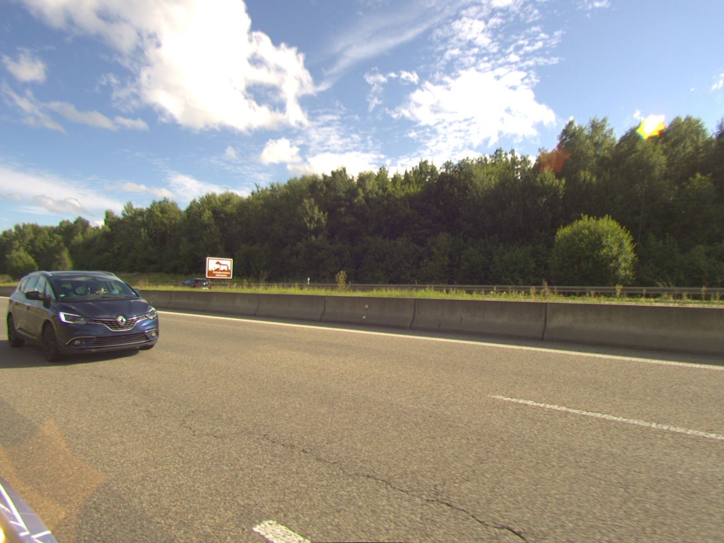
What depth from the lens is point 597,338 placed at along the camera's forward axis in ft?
29.7

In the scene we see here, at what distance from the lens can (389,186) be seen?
63.5 metres

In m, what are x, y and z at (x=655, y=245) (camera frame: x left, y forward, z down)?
(-25.82, 39.65, -2.20)

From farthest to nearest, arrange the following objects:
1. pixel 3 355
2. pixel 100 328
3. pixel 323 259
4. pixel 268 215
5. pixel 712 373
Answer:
pixel 268 215 > pixel 323 259 > pixel 100 328 > pixel 3 355 > pixel 712 373

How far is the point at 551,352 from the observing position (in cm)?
845

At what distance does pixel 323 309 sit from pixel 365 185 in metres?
55.8

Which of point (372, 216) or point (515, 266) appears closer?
point (515, 266)

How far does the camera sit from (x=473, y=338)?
1030 centimetres

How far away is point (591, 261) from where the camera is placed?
34.1 m

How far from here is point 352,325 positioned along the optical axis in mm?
13420

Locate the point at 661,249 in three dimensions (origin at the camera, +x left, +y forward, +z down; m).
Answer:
(-25.34, 38.10, -1.85)

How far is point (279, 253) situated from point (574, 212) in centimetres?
4056

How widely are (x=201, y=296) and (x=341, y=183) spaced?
51743 millimetres

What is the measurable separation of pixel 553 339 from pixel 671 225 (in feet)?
142

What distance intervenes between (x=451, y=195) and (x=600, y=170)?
16.9 m

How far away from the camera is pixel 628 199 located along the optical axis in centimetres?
4653

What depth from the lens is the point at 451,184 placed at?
193ft

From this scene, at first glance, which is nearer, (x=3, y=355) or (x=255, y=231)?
(x=3, y=355)

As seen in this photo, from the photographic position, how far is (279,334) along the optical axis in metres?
11.9

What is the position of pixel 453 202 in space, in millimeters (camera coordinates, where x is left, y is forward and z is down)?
(-11362, 55961, -8294)

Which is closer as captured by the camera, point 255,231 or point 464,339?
point 464,339

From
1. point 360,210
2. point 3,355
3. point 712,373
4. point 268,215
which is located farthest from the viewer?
point 268,215

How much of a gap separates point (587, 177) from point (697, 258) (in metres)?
14.1
